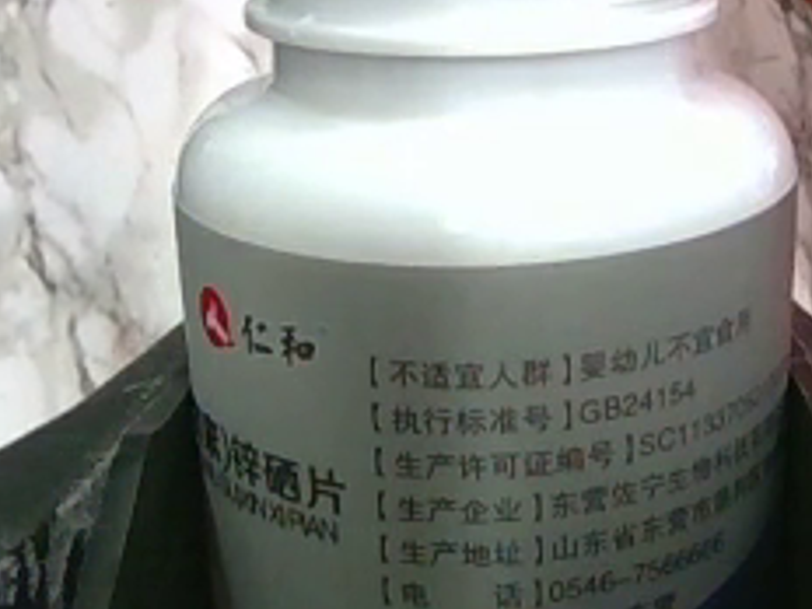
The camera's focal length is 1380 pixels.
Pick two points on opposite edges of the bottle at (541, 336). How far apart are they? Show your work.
Actual span ≈ 4.6 cm
Edges: (190, 336), (789, 336)
Apparent span = 789 - 190 = 599 px
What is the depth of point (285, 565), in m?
0.101
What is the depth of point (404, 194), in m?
0.092
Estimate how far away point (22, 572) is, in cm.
8.1
